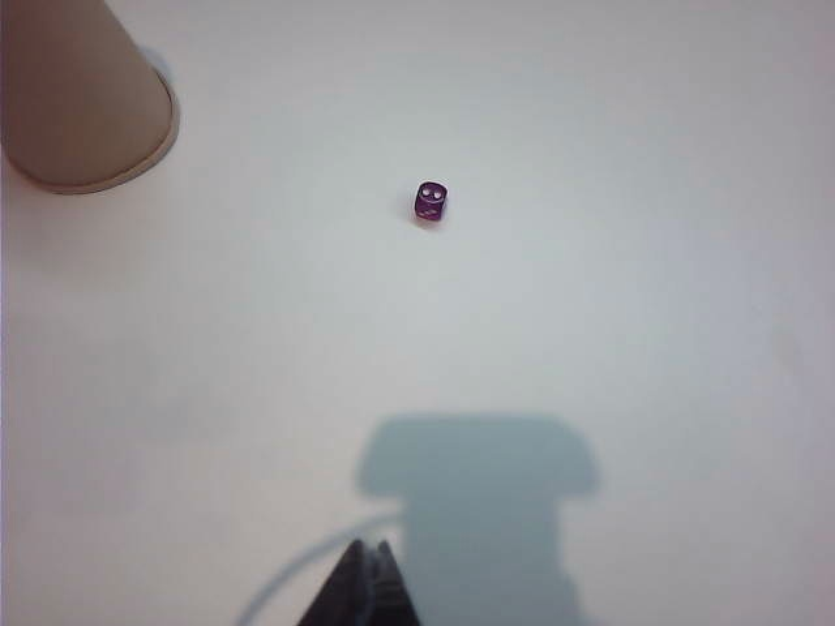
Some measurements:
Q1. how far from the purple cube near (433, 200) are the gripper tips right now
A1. 175 mm

